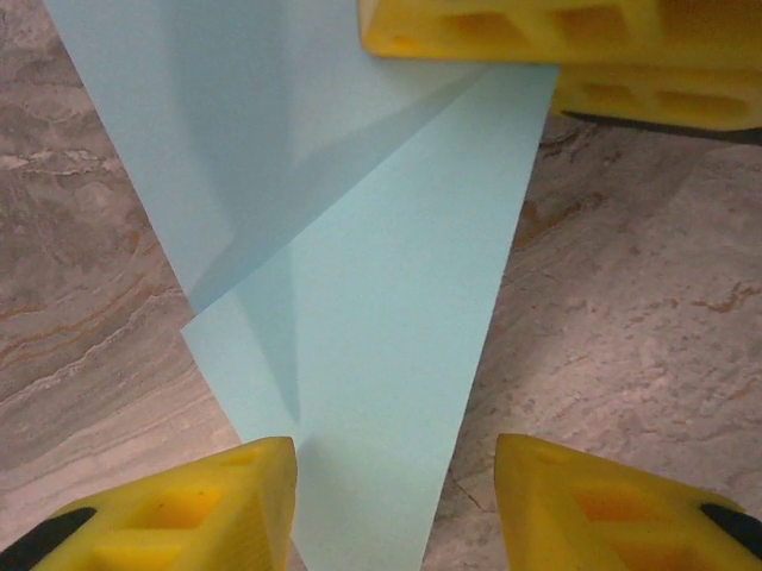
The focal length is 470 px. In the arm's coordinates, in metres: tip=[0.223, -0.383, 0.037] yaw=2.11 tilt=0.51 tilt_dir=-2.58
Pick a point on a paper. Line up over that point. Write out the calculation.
Paper: pixel (345, 347)
Spot straight below the gripper: (394, 441)
Error right in the picture ≈ -0.012 m
Error up in the picture ≈ 0.021 m
Picture right, in the arm's axes = (cos(yaw), sin(yaw)) = (cos(2.11), sin(2.11)) = (-0.513, 0.858)
Picture up, in the arm's axes = (-sin(yaw), cos(yaw)) = (-0.858, -0.513)
Move = error right × picture right + error up × picture up = -0.012 × (-0.513, 0.858) + 0.021 × (-0.858, -0.513) = (-0.012, -0.021) m
Goal = tip + move = (0.223, -0.383) + (-0.012, -0.021) = (0.211, -0.404) m
Distance to move = √((-0.012)² + (-0.021)²) = 0.024 m
Already lined up (within 0.02 m)? 0.024 ≥ 0.02, so no
